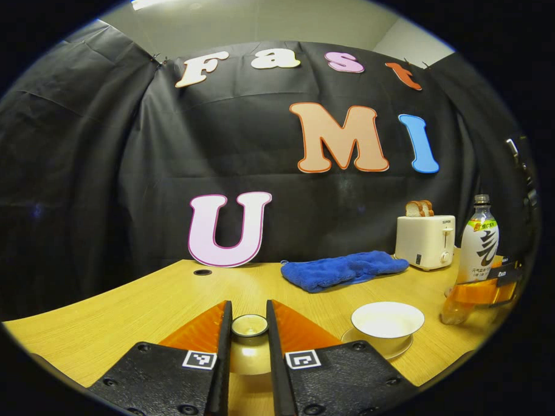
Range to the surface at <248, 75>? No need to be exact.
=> Depth: 69 cm.
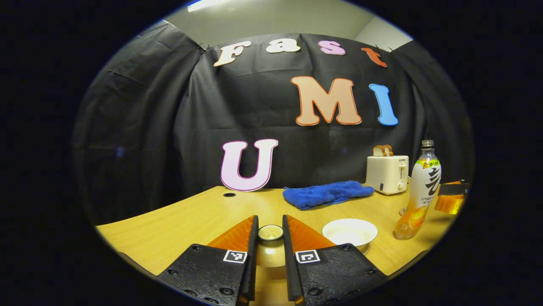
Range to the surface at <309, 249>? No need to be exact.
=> Depth: 7 cm.
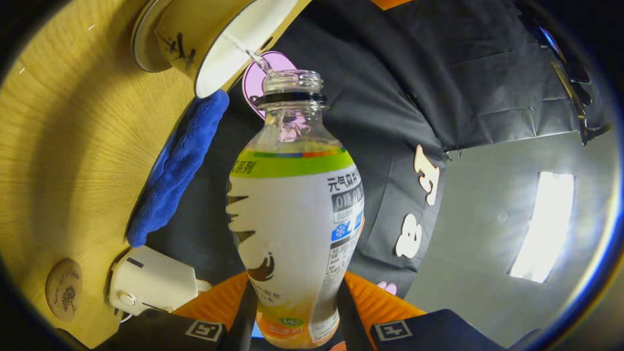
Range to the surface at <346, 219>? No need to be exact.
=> Depth: 8 cm.
